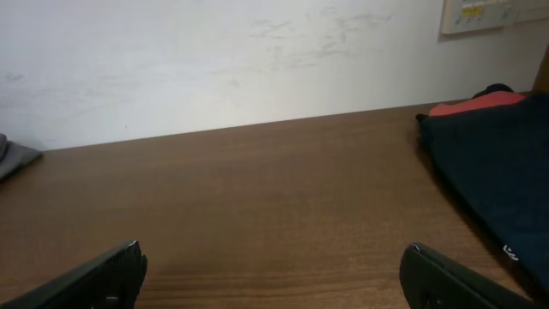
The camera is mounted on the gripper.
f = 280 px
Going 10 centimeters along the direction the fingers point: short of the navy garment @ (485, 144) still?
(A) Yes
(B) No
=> A
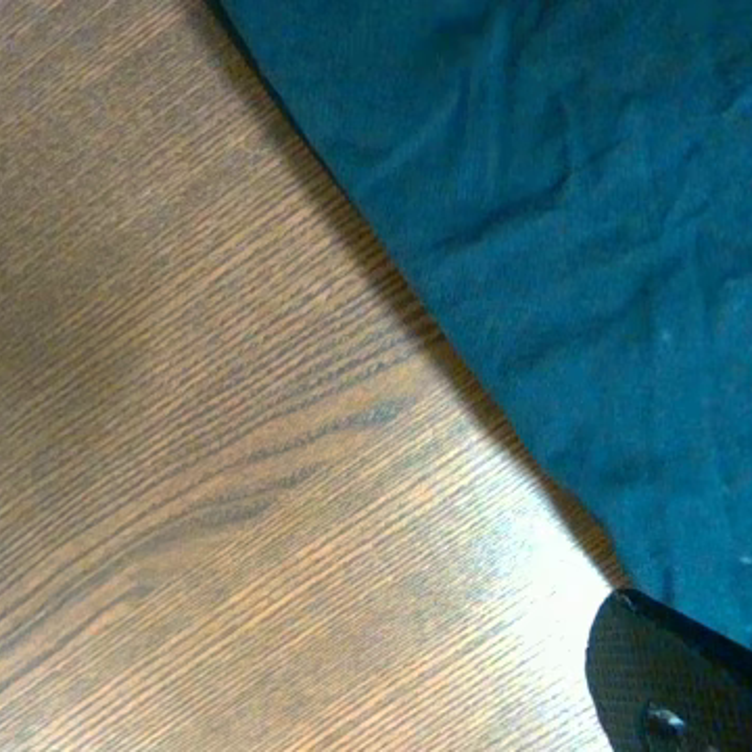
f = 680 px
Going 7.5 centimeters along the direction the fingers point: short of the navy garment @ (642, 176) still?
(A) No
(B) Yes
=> B
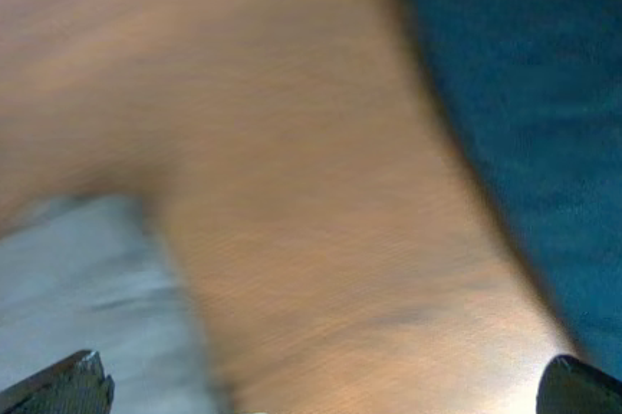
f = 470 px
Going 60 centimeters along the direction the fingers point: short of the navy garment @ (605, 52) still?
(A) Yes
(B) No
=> B
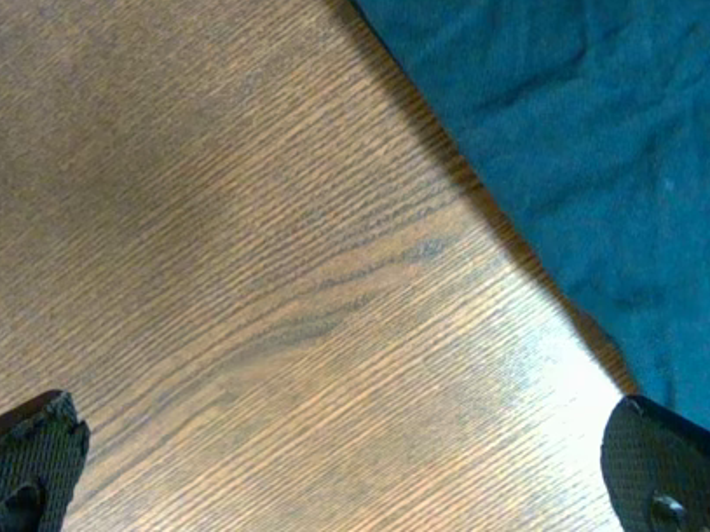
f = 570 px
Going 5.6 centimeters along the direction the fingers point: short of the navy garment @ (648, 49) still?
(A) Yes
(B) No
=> A
